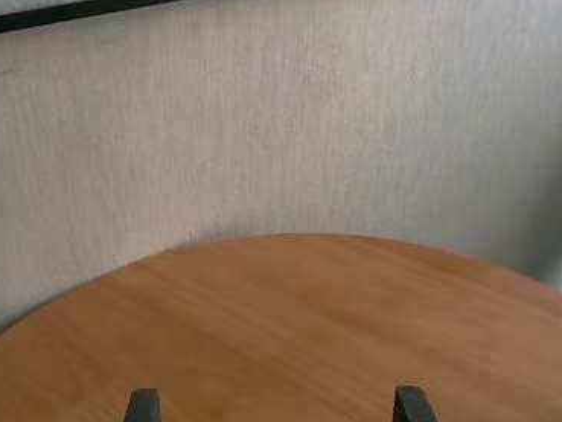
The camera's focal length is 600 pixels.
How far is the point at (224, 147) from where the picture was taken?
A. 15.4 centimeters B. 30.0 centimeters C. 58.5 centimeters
C. 58.5 centimeters
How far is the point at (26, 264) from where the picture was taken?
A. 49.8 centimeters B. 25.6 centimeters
A. 49.8 centimeters
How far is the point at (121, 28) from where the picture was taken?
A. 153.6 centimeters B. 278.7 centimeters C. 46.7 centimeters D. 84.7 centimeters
C. 46.7 centimeters
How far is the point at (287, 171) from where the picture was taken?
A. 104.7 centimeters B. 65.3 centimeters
B. 65.3 centimeters
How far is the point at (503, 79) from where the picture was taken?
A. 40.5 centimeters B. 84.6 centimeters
B. 84.6 centimeters
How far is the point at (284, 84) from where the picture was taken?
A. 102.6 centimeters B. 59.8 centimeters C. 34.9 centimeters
B. 59.8 centimeters
